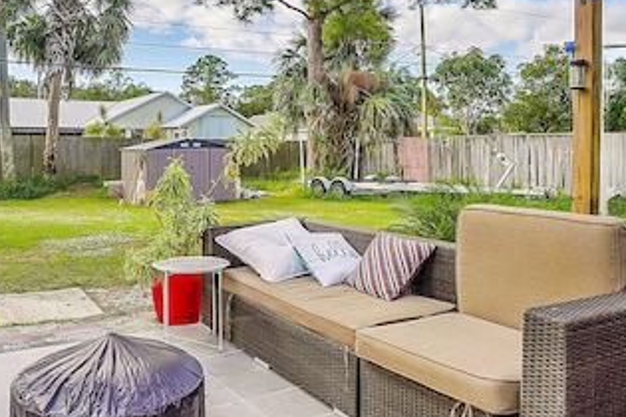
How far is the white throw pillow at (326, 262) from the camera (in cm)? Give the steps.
Endpoints: (297, 255), (360, 256)
Physical span ~ 34.5 cm
Span in pixels = sqrt((360 - 297)**2 + (256 - 255)**2) = 63 px
Focal length ~ 600 px
Distance from the camera = focal length * physical span / span in pixels = 600 * 34.5 / 63 = 328.6 cm
